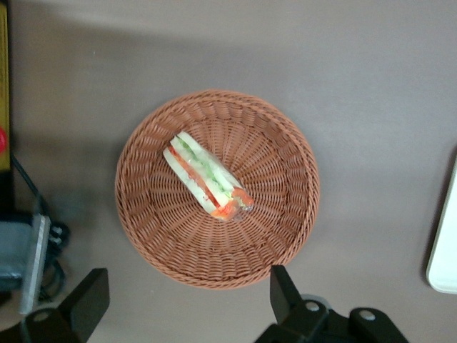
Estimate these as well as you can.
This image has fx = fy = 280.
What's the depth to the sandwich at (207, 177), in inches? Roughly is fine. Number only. 14
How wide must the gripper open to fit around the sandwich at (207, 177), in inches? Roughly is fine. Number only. 2
